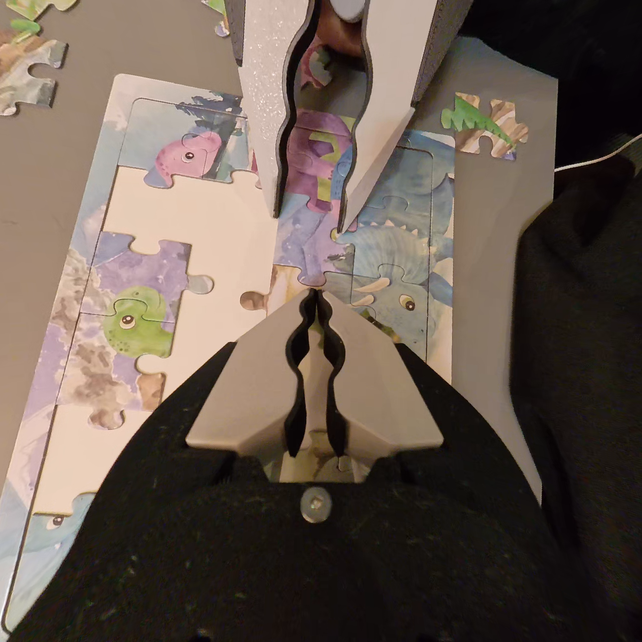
**Question:** I'd like the distance from the camera to the blue triceratops at (x=392, y=288). No need to be exact.
**Answer:** About 16 centimetres.

**Question:** How far does the white puzzle tray at (x=208, y=215) lie from the point of view of this shot? No need to be exact.
**Answer:** About 16 centimetres.

**Question:** Tell me which of pixel (x=487, y=57) and the purple dinosaur at (x=309, y=156) sits nearer to the lens.
**Answer:** The purple dinosaur at (x=309, y=156).

**Question:** What's the depth to pixel (x=121, y=216)? No need to be exact.
**Answer:** About 15 centimetres.

**Question:** Pixel (x=67, y=267) — depth? No need to be exact.
**Answer:** About 14 centimetres.

